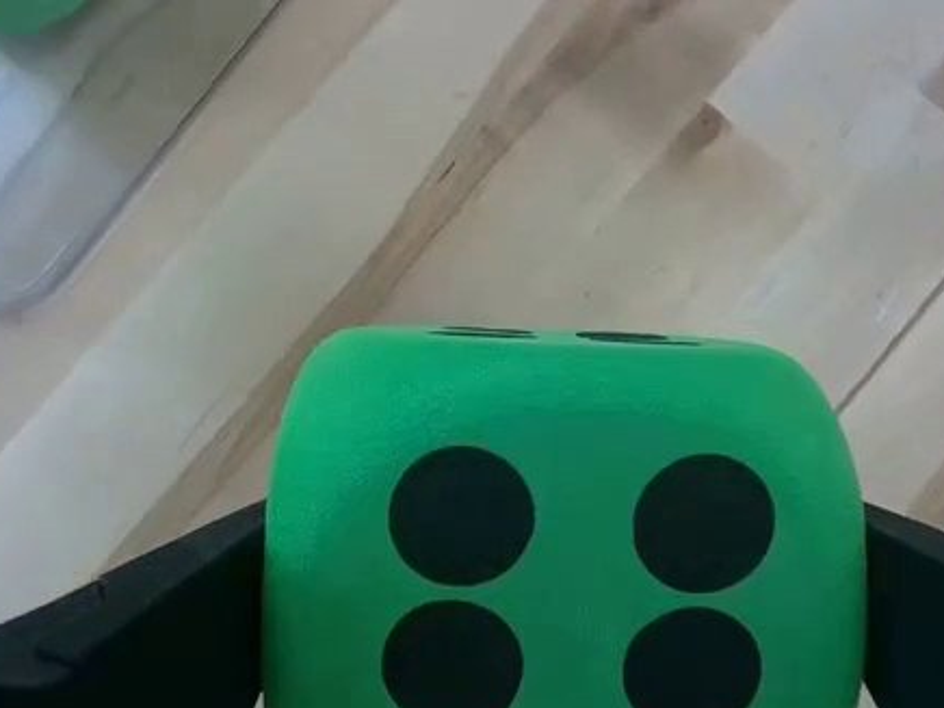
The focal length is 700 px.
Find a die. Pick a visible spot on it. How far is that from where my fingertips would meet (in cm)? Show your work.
Where the fingertips would meet: pixel (560, 519), depth ~ 11.0 cm
Die: pixel (564, 559), depth ~ 8.2 cm
Ahead = object depth - fingertip depth = 8.2 - 11.0 = -2.8 cm
Right of the fingertips ~ -0.2 cm
Down from the fingertips ~ 0.0 cm
Distance = sqrt(ahead**2 + right**2 + down**2) = sqrt((-2.8)**2 + (-0.2)**2 + 0.0**2) = 2.8 cm
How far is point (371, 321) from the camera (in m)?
0.201
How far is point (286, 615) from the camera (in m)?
0.084
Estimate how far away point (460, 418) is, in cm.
8.1
